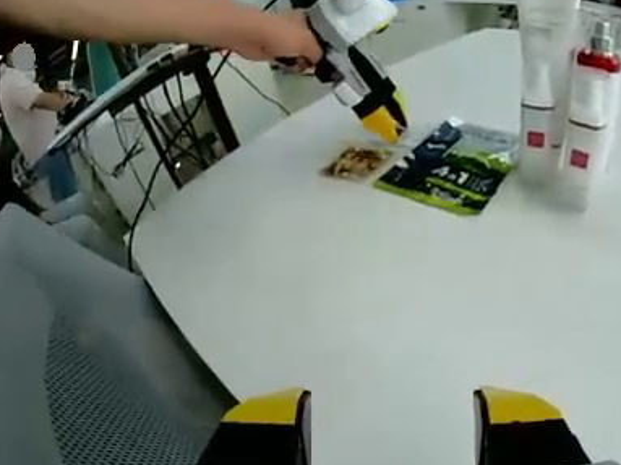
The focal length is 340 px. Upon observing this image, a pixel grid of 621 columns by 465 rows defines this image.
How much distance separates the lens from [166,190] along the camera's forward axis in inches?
67.93

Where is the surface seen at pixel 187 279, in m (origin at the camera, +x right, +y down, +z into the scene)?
(-0.122, 0.044, 0.318)

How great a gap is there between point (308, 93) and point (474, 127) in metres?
3.028

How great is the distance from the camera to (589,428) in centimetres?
11.1

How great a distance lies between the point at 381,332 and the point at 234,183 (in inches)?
11.66

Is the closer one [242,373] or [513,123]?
[242,373]

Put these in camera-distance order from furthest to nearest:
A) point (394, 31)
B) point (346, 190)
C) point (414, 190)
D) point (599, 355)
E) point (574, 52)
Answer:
point (394, 31) > point (346, 190) > point (414, 190) > point (574, 52) > point (599, 355)

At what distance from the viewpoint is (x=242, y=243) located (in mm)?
331

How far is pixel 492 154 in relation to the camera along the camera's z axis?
30.6 cm

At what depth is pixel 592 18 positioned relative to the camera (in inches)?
6.04

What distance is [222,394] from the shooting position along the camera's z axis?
0.227 m

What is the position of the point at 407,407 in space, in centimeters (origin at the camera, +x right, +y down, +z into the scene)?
(4.9, 9.7, 16.6)

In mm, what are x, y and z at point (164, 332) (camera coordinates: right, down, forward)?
(-140, 89, 290)

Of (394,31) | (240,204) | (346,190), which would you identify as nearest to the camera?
(346,190)

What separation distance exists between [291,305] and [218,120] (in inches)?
23.40

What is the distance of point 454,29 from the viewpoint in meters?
2.205

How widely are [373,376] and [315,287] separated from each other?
0.289 feet

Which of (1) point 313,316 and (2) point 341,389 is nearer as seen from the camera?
(2) point 341,389

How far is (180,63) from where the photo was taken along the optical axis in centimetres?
48.6

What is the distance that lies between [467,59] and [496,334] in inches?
25.43

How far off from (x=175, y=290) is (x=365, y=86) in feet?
0.947

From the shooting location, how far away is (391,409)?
16.9 cm

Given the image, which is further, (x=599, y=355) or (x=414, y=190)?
(x=414, y=190)
